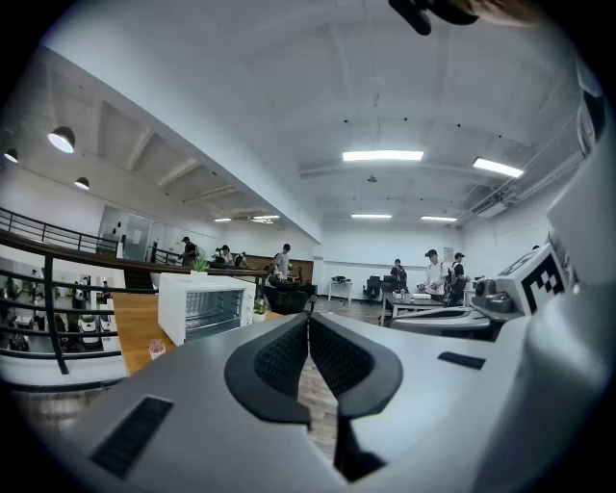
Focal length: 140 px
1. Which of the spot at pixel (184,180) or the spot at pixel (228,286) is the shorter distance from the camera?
spot at pixel (228,286)
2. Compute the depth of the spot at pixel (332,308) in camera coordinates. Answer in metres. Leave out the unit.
3.90
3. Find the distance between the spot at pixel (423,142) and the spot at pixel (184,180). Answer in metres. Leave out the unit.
6.56
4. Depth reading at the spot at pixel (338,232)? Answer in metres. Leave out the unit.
5.69
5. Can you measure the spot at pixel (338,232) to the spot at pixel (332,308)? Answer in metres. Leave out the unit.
2.96
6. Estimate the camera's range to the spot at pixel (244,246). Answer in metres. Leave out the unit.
5.81
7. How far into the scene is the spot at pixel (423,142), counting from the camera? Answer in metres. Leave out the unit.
1.98
